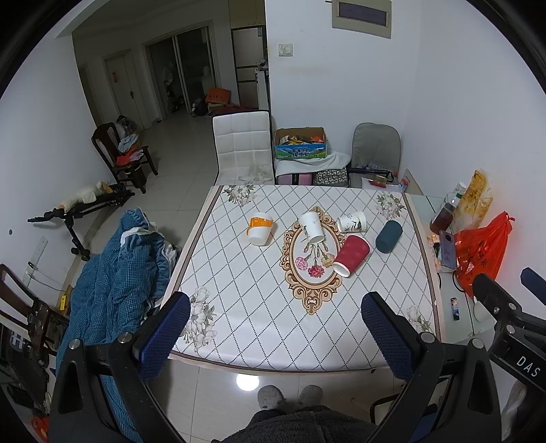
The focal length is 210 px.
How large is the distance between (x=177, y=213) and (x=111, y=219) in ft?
2.995

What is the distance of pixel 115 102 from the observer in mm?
2481

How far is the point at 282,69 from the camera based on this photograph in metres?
1.019

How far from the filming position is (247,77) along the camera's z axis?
3.110 m

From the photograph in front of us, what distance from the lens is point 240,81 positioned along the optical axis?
125.10 inches

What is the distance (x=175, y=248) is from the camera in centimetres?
116.2

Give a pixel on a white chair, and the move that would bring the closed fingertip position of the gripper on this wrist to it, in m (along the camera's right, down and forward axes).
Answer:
(243, 148), offset (-0.210, -0.598, 1.219)

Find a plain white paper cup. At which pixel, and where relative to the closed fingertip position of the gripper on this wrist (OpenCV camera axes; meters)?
(312, 227), offset (0.118, -0.044, 0.507)

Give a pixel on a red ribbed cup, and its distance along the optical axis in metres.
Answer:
[351,254], 0.550 metres

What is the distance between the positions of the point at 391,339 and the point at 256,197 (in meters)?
0.774

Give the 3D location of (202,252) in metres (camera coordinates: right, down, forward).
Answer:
(-0.234, 0.072, 0.662)

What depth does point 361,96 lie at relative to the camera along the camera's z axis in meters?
1.078

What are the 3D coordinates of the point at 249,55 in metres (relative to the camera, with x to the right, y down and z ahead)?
(-0.439, -3.162, 2.750)

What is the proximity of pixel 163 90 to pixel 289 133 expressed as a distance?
13.954ft

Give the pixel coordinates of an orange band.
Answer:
(261,223)

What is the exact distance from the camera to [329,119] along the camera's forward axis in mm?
1260

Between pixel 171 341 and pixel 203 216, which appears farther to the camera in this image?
pixel 203 216

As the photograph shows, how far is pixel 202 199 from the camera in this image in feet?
6.321

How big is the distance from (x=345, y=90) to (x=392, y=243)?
107.3 cm

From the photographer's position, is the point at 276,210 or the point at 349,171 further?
the point at 349,171

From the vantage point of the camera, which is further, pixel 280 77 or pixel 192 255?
pixel 280 77

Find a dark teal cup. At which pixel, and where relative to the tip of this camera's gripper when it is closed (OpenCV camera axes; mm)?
[388,236], offset (363, -17, 458)

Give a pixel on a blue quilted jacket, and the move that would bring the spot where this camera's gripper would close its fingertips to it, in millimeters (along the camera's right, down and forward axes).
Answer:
[115,279], offset (-812, 220, 698)
